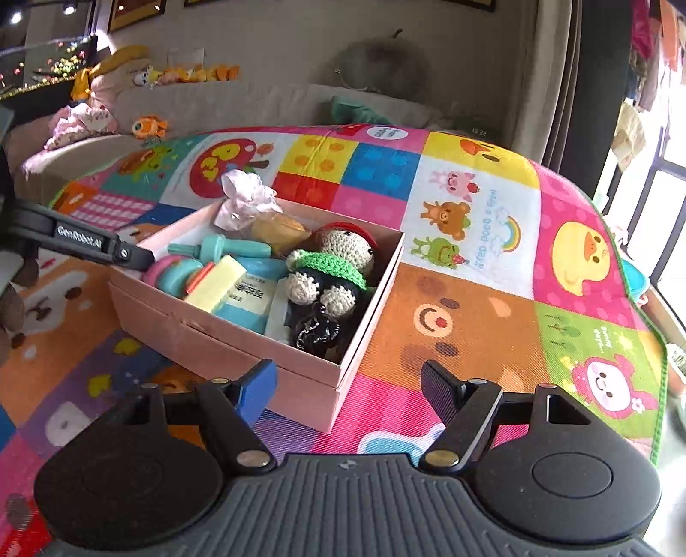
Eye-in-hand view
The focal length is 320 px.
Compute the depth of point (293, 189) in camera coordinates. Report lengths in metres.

0.443 m

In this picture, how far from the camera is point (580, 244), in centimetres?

39.1 cm

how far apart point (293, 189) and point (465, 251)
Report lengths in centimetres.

25.7 cm

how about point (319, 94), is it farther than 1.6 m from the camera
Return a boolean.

False

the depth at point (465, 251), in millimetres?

409 mm

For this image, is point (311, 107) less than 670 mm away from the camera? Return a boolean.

False

